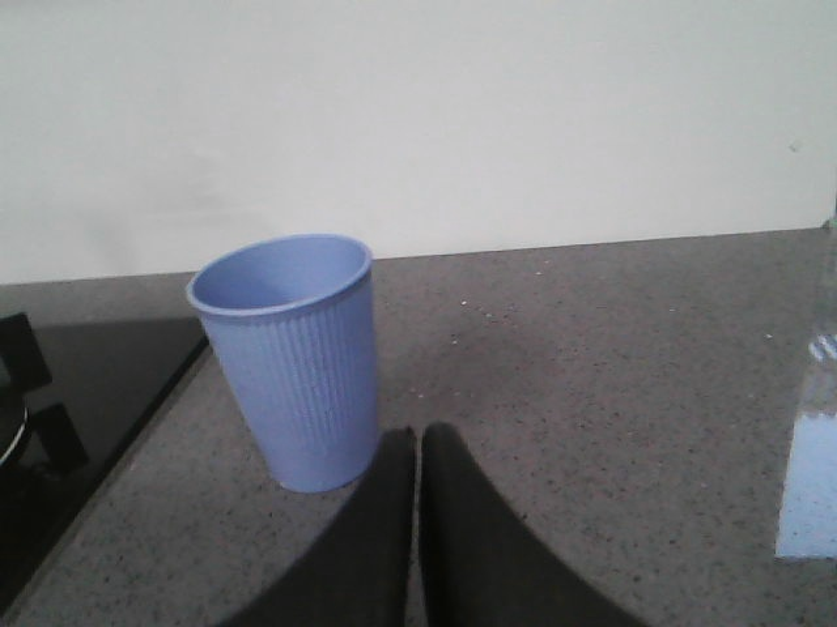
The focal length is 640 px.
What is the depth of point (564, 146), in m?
0.500
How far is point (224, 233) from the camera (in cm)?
57.2
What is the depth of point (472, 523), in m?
0.080
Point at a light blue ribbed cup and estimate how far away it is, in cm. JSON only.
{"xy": [311, 382], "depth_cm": 27.4}
